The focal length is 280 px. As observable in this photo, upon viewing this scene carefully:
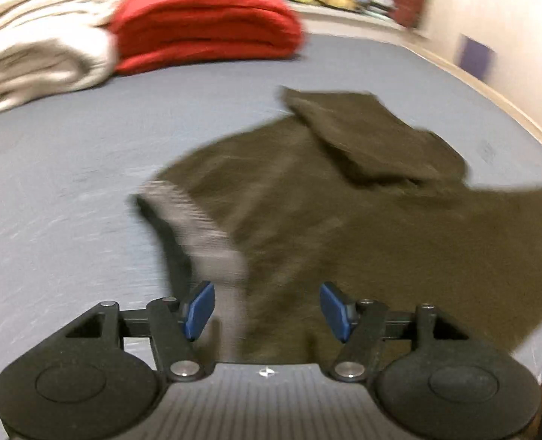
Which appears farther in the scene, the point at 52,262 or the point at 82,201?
the point at 82,201

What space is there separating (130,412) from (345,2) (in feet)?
5.70

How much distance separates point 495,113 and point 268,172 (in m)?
0.98

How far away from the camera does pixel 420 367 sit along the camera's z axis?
0.06 metres

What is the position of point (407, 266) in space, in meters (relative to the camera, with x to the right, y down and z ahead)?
(0.139, 0.047, 0.258)

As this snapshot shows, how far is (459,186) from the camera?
0.37 m

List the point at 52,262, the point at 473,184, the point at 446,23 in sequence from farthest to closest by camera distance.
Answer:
the point at 446,23 → the point at 473,184 → the point at 52,262

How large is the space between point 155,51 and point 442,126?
786 millimetres

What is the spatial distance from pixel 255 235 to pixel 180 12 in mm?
684

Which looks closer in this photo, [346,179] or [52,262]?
[52,262]

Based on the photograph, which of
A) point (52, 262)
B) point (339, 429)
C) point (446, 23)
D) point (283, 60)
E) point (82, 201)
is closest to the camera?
point (339, 429)

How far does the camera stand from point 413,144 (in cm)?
41.5

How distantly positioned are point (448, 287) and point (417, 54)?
4.864 feet

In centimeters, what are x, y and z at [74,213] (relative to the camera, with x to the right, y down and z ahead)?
(-25.2, -1.0, 29.6)

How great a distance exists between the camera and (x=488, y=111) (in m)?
0.71

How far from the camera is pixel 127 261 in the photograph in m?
0.26

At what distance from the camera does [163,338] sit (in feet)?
0.24

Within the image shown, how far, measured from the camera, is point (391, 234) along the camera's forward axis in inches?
11.22

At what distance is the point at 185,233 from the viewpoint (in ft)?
0.83

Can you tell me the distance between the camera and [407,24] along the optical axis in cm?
115.2

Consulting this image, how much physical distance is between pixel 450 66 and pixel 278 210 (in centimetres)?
134.4

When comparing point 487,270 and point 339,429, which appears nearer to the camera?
point 339,429

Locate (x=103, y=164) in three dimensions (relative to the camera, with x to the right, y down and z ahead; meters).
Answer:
(-0.255, -0.086, 0.367)
